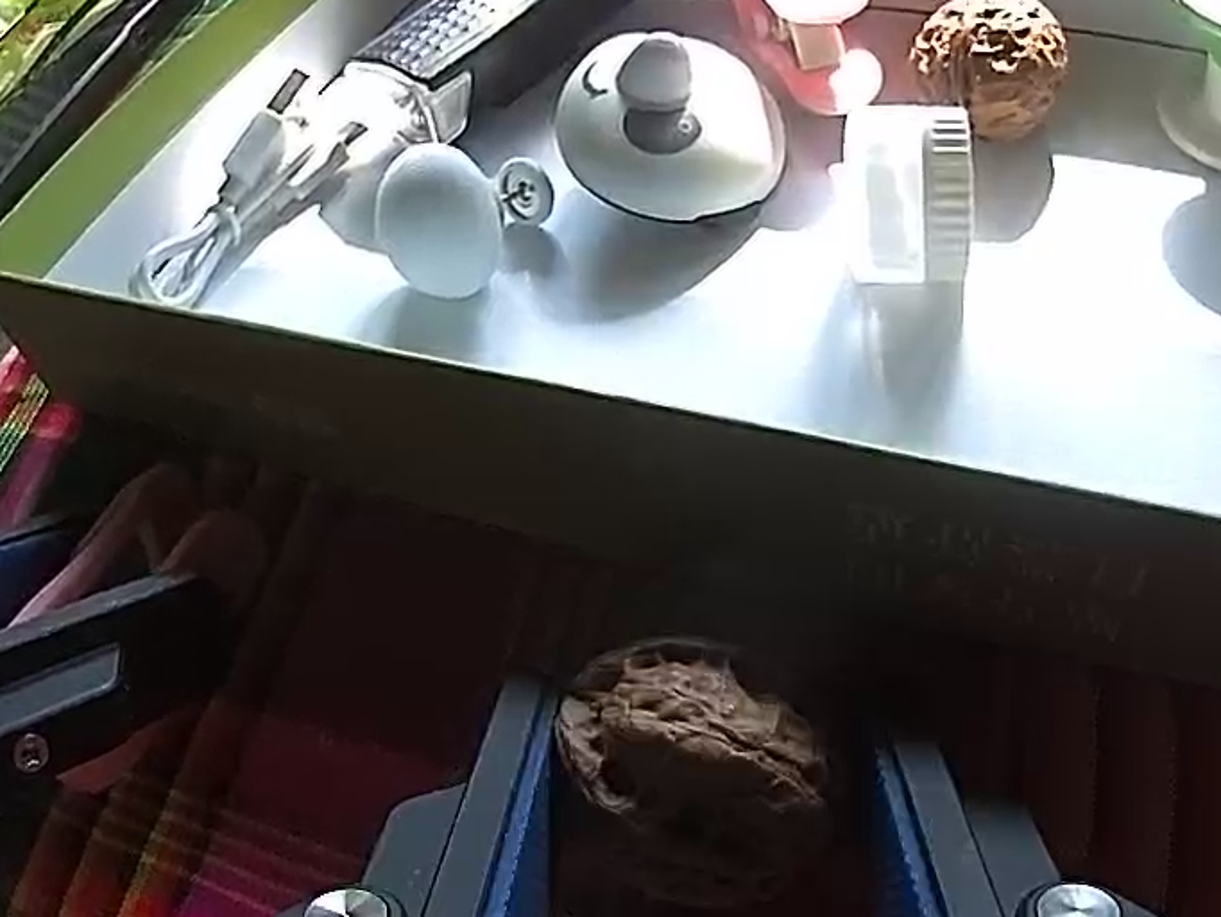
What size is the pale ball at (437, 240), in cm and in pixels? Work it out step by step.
Physical size ≈ 2.5 cm
Opposite edges: (437, 144), (437, 298)
Size in pixels = 298 - 144 = 154 px
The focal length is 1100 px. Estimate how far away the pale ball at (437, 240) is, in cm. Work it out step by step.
Depth = focal length * physical size / size in pixels = 1100 * 2.5 / 154 = 17.9 cm
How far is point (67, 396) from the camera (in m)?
0.179
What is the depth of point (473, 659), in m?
0.143
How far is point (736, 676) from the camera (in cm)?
10.9
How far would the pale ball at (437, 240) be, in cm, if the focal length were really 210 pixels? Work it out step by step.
Depth = focal length * physical size / size in pixels = 210 * 2.5 / 154 = 3.4 cm
